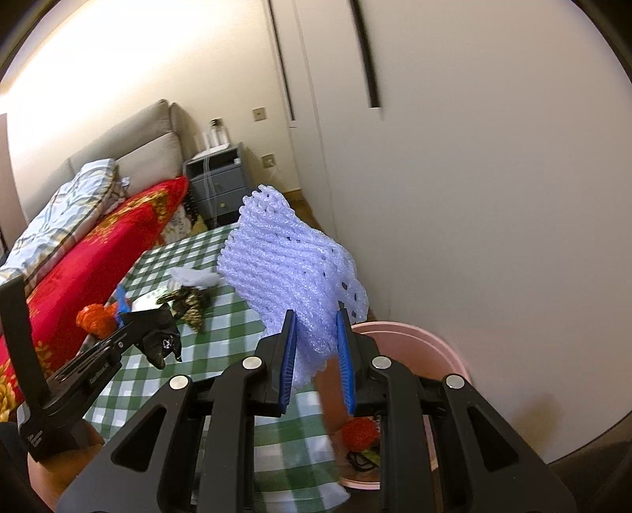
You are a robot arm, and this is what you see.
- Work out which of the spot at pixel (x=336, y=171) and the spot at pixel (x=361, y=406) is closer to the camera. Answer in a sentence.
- The closer one is the spot at pixel (x=361, y=406).
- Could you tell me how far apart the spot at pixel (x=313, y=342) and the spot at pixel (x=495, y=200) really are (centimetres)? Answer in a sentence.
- It comes to 19.6 cm.
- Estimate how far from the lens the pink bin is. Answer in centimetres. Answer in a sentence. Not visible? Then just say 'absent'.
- The camera is 33.2 cm from the pink bin.
